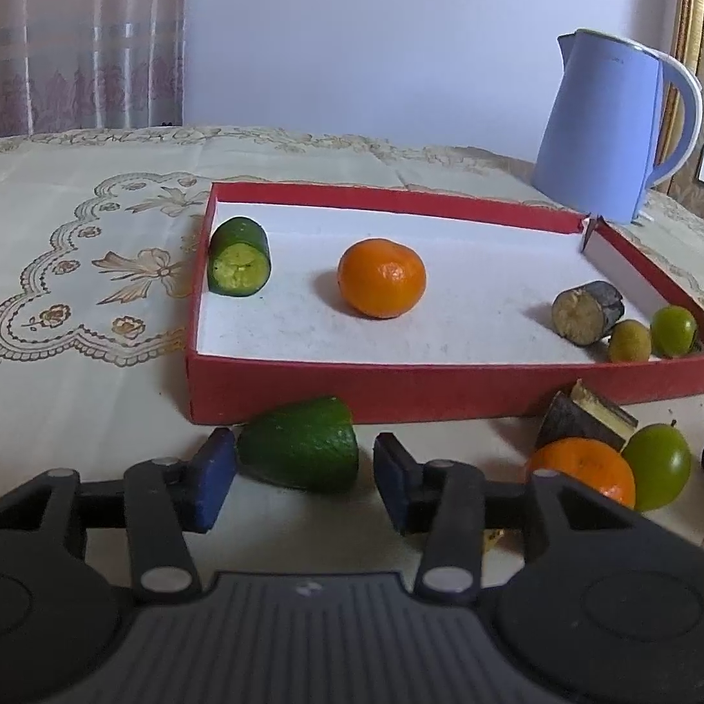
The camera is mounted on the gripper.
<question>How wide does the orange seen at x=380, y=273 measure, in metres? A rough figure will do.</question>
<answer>0.04 metres.</answer>
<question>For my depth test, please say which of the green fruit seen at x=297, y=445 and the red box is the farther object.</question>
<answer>The red box.</answer>
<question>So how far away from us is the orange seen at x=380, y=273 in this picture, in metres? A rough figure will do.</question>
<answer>0.23 metres.</answer>
